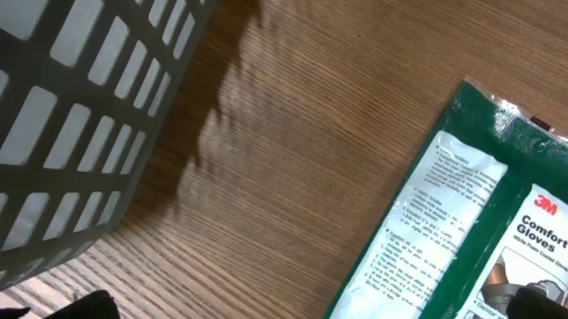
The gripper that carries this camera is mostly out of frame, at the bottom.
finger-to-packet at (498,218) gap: 19.4 cm
